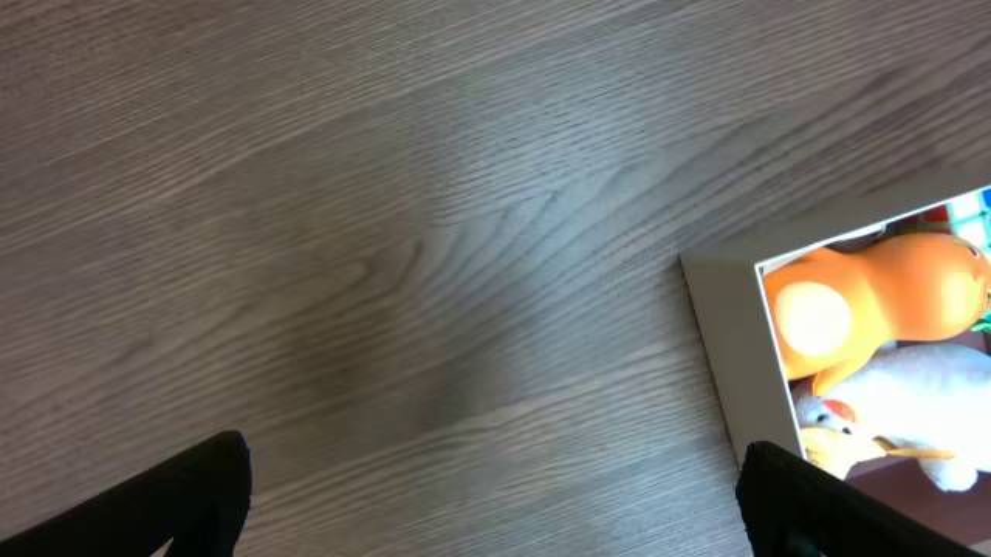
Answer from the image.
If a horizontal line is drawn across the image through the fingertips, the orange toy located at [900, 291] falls above it.
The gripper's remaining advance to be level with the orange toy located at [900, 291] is 16 centimeters.
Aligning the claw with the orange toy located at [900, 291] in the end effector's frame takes 21 centimeters to the right and 5 centimeters down.
